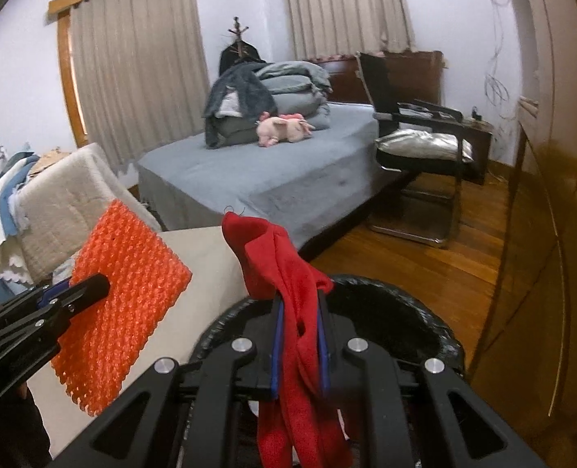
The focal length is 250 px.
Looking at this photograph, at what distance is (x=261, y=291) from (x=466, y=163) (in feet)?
3.46

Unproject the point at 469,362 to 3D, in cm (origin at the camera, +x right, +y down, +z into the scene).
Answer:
(62.1, 44.7, 60.9)

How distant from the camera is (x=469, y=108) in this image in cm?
151.8

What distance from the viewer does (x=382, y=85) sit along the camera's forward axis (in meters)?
1.03

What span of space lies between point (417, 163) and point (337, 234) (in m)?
0.55

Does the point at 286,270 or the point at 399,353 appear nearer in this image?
the point at 286,270

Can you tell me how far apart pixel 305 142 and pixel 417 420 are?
51.44 inches

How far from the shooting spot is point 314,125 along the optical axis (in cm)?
141.7

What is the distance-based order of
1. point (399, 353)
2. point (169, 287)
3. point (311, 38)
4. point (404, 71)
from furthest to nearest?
point (311, 38) > point (404, 71) > point (399, 353) > point (169, 287)

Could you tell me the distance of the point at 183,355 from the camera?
31.2cm

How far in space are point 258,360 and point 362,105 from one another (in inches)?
99.28

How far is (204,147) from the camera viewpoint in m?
1.63

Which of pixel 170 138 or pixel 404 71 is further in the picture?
pixel 170 138

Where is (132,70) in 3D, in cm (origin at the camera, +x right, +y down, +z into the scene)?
(-159.4, -164.2, 174.9)

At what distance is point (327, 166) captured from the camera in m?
1.04

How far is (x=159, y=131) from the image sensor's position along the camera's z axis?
89.19 inches

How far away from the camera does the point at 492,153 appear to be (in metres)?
1.53
